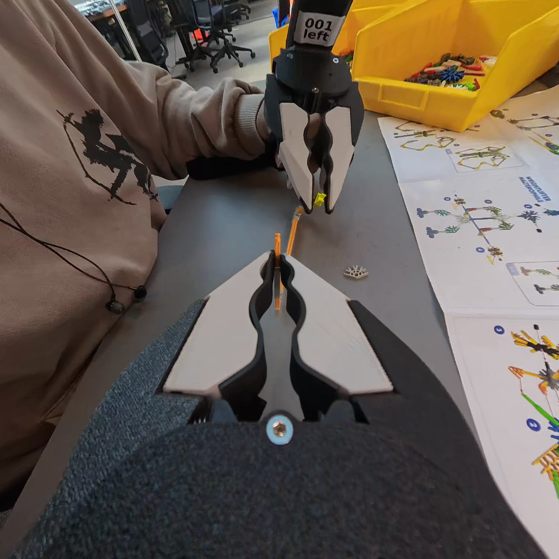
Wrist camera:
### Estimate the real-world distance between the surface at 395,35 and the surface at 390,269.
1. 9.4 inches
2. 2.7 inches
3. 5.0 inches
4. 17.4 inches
4

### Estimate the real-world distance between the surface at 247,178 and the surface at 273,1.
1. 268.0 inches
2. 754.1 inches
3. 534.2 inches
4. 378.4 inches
1

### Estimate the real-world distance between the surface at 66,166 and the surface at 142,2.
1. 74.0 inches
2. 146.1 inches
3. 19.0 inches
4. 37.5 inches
2

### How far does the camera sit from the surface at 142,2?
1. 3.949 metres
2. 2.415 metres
2

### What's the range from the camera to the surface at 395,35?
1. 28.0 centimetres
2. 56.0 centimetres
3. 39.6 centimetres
3

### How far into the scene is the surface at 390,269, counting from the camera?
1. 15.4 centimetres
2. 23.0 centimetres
2

